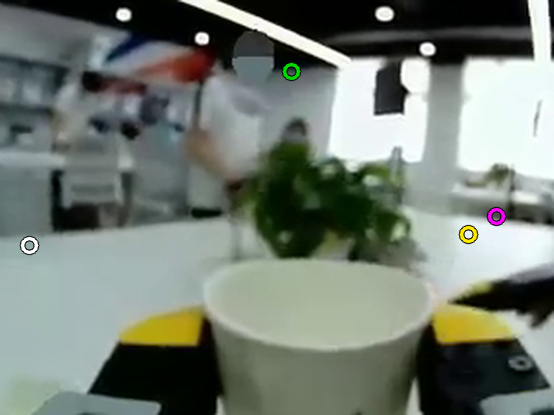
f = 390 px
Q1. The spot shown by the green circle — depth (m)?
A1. 6.85

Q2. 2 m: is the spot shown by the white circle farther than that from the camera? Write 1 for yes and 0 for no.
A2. 0

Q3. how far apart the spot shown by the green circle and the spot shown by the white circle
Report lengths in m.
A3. 6.59

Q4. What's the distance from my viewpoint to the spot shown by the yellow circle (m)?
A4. 1.45

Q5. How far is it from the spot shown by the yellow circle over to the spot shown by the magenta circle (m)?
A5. 1.82

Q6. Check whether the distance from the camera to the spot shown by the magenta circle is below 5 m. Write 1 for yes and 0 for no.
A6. 1

